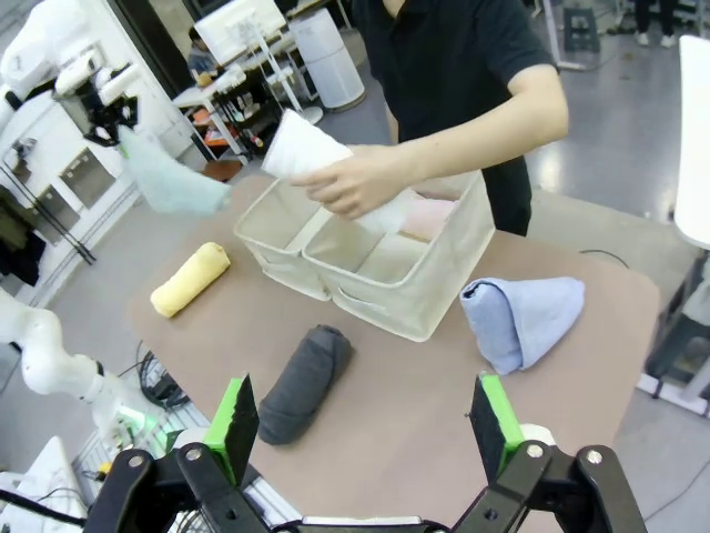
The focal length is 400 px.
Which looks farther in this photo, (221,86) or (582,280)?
(221,86)

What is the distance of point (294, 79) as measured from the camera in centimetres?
335.5

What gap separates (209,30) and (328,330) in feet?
9.265

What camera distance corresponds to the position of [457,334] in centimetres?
62.9

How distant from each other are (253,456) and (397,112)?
0.732m

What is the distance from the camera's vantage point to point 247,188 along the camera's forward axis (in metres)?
1.184

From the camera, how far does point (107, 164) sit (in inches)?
141.64

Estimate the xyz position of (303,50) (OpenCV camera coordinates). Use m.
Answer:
(-0.432, -1.849, 2.945)

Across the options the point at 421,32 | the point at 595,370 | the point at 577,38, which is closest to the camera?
the point at 595,370

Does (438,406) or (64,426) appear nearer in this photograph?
(438,406)

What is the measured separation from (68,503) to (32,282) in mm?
3381

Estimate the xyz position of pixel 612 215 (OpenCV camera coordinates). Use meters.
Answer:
(1.255, -0.291, 1.677)

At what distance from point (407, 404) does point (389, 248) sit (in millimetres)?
331

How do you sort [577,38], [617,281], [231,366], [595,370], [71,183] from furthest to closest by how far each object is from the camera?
[71,183] > [577,38] > [231,366] > [617,281] > [595,370]

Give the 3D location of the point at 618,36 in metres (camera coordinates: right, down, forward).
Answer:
(2.422, -2.208, 2.671)

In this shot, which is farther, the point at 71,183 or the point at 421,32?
the point at 71,183

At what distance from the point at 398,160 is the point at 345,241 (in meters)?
0.269

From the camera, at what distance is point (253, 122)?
3.015m

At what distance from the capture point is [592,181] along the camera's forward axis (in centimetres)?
184.4

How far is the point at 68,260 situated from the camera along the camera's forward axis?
347.6 cm

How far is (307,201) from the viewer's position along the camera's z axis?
37.17 inches

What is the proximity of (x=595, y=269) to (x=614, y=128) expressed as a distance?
205.6 centimetres

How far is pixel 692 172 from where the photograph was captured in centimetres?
63.0
